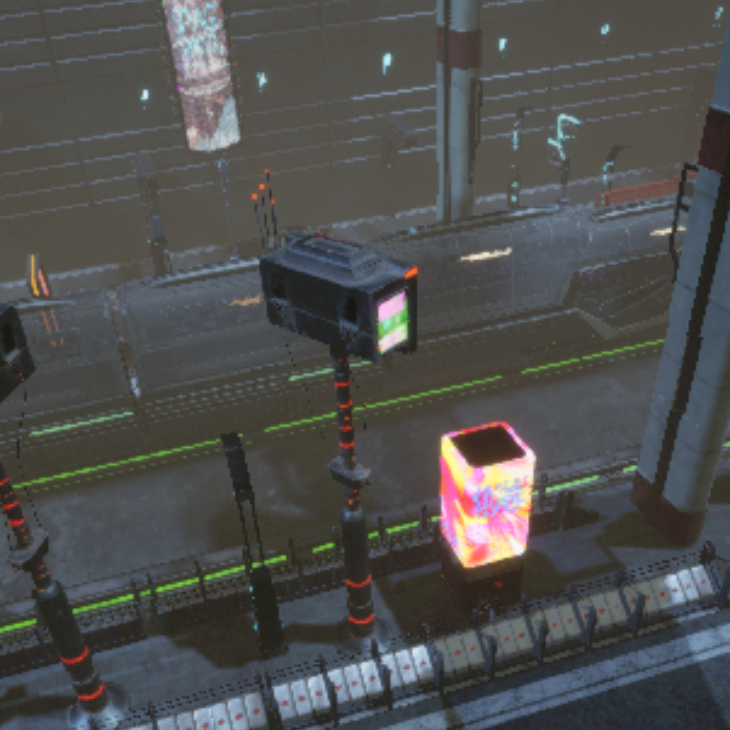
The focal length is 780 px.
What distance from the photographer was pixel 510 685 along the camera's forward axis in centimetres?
1642

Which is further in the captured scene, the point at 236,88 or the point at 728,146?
the point at 236,88

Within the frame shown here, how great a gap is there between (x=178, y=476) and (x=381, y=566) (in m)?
9.27

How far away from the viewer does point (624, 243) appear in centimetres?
3053

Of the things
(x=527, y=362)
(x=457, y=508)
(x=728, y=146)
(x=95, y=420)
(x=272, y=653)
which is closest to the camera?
(x=728, y=146)

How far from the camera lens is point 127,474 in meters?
25.9

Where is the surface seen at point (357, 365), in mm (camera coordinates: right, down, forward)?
(-288, 162, 26182)

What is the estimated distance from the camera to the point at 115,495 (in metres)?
24.9

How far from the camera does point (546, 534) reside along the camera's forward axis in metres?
20.7

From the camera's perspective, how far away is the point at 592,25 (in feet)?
140

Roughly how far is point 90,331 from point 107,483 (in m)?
9.89

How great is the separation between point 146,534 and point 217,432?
4389 millimetres

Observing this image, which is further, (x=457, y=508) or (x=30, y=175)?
(x=30, y=175)

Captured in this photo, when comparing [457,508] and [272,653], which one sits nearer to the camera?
[272,653]

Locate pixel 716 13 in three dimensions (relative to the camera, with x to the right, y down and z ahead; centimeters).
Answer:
(1821, -1782, 4469)

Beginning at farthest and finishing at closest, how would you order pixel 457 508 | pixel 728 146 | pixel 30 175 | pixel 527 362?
pixel 30 175
pixel 527 362
pixel 457 508
pixel 728 146

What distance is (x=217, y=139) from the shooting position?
3899 cm

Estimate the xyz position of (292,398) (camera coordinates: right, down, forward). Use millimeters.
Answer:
(-2484, 1283, 26114)

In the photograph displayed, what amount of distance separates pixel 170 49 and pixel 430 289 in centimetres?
1847

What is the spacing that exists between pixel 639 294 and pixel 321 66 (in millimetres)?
19510

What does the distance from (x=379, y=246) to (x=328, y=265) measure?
88.6 feet

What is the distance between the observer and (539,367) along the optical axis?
98.8 feet

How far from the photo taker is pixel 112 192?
3828 cm
